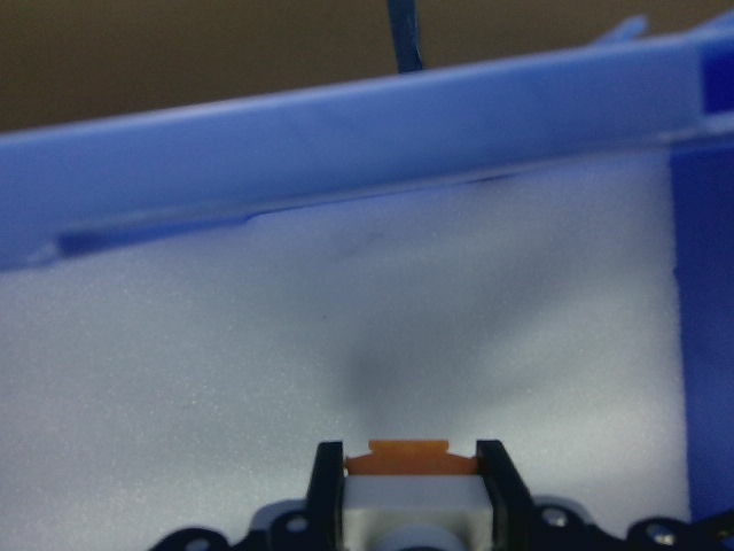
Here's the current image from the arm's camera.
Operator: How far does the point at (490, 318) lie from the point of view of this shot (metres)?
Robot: It's about 0.212 m away.
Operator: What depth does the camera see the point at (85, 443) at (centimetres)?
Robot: It's roughly 21.2 cm from the lens.
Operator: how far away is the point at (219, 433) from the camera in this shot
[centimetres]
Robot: Looks like 21.4 cm.
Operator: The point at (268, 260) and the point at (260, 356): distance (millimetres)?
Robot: Estimated: 39 mm.
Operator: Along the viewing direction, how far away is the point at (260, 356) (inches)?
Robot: Its depth is about 8.3 in.
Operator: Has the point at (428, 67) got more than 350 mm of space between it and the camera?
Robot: No.
